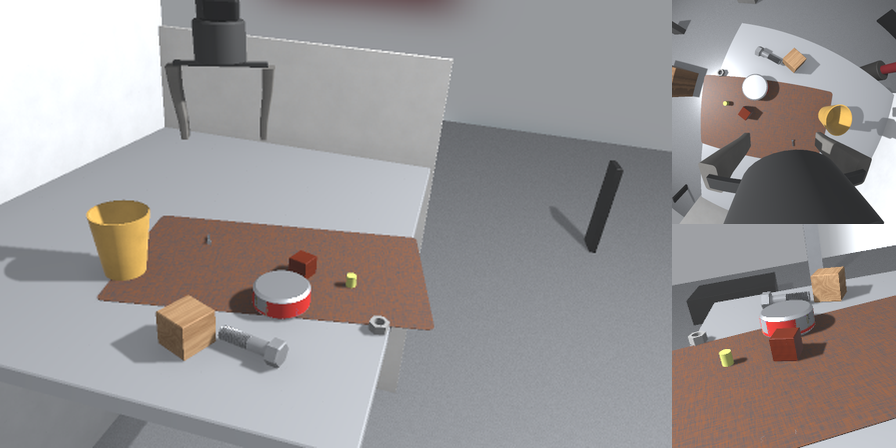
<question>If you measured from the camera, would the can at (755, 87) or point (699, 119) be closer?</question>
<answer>The can at (755, 87) is in front.</answer>
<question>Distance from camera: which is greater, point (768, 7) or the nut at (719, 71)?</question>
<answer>Looks like point (768, 7).</answer>
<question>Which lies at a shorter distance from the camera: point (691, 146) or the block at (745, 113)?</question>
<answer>Going with the block at (745, 113).</answer>
